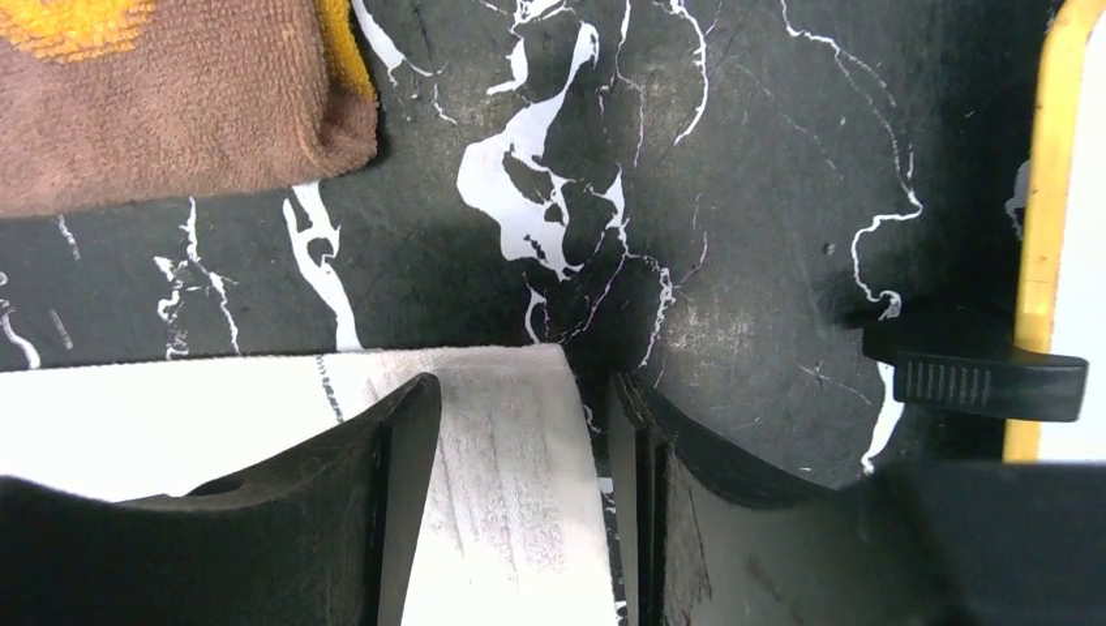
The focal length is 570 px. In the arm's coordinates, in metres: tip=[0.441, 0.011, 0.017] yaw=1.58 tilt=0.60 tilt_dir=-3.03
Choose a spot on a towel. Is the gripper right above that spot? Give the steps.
Towel: at (116, 431)
Going straight down, the gripper lands at: (524, 377)
Gap right in the image ≈ -0.119 m
Gap up in the image ≈ -0.019 m
Image right, in the arm's axes = (cos(yaw), sin(yaw)) = (cos(1.58), sin(1.58)) = (-0.009, 1.000)
Image up, in the arm's axes = (-sin(yaw), cos(yaw)) = (-1.000, -0.009)
Move = gap right × image right + gap up × image up = -0.119 × (-0.009, 1.000) + (-0.019) × (-1.000, -0.009) = (0.020, -0.119) m
New position = tip + move = (0.441, 0.011) + (0.020, -0.119) = (0.461, -0.108) m
Distance to move = √(0.020² + (-0.119)²) = 0.121 m
Lined up (within 0.02 m)? 0.121 ≥ 0.02, so no
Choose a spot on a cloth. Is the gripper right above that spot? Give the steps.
Cloth: at (174, 97)
Going straight down, the gripper lands at: (524, 377)
Gap right in the image ≈ -0.065 m
Gap up in the image ≈ 0.069 m
Image right, in the arm's axes = (cos(yaw), sin(yaw)) = (cos(1.58), sin(1.58)) = (-0.009, 1.000)
Image up, in the arm's axes = (-sin(yaw), cos(yaw)) = (-1.000, -0.009)
Move = gap right × image right + gap up × image up = -0.065 × (-0.009, 1.000) + 0.069 × (-1.000, -0.009) = (-0.068, -0.066) m
New position = tip + move = (0.441, 0.011) + (-0.068, -0.066) = (0.373, -0.055) m
Distance to move = √((-0.068)² + (-0.066)²) = 0.095 m
Lined up (within 0.02 m)? 0.095 ≥ 0.02, so no
